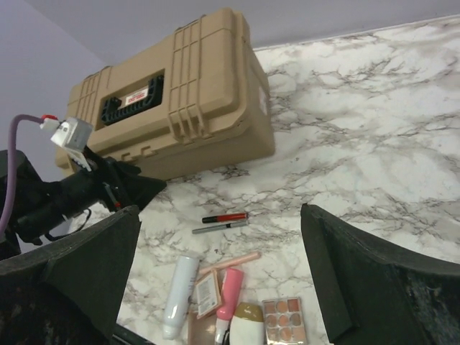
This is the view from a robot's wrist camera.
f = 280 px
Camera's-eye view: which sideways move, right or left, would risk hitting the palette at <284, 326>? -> Right
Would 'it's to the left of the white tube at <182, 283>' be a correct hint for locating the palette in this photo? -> No
